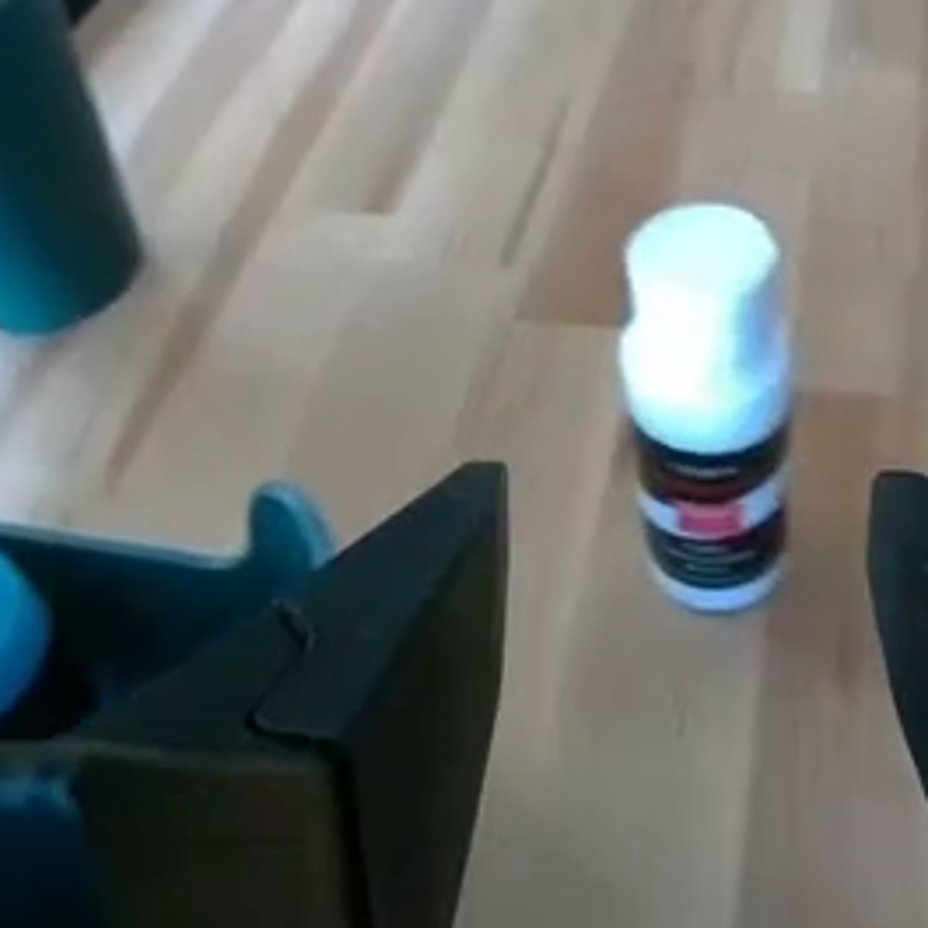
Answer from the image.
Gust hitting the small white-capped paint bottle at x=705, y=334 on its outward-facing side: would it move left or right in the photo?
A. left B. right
A
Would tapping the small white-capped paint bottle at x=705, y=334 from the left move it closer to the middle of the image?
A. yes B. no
B
